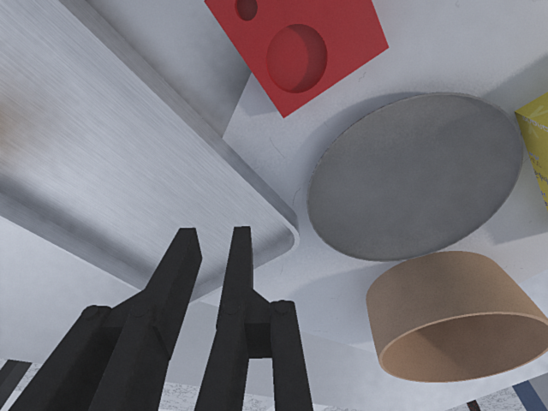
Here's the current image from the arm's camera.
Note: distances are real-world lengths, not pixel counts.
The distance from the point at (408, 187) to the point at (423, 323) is 0.098 m.
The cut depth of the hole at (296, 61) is 0.006 m.
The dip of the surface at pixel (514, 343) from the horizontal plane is 88°.
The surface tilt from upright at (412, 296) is 3°.
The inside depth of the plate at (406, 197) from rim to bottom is 0.008 m.
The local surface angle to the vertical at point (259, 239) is 90°.
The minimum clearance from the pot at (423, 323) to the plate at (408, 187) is 0.012 m.
